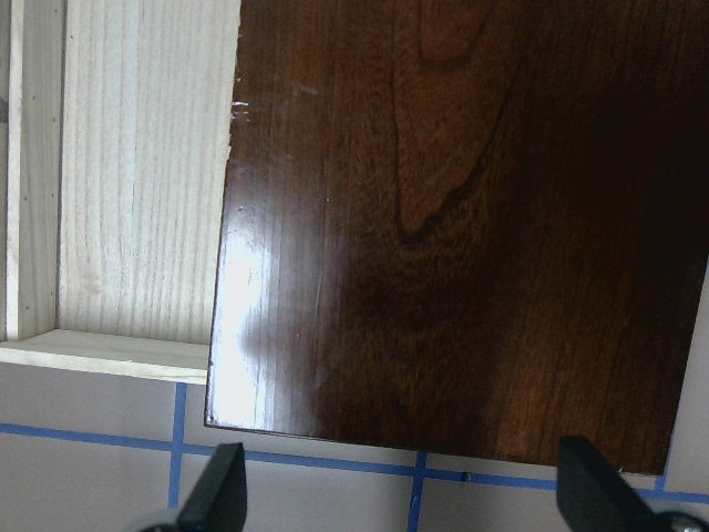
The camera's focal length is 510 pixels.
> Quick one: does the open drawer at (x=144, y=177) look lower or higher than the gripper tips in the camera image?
Higher
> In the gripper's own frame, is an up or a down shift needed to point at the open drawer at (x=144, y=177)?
Up
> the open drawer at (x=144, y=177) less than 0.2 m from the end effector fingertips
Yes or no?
No
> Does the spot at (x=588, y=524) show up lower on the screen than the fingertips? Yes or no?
Yes
